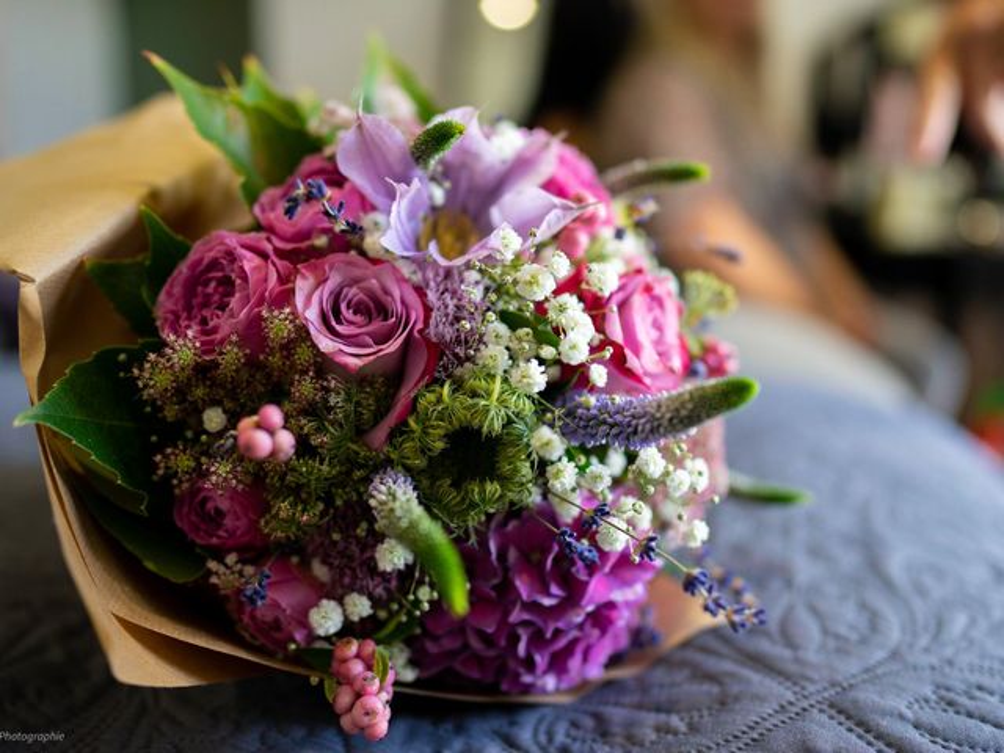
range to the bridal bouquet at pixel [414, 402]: 0.402 metres.
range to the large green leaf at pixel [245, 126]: 0.472 metres.
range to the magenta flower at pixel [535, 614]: 0.424 metres.
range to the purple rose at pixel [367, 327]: 0.398 metres.
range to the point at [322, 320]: 0.399 metres.
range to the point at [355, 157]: 0.420 metres.
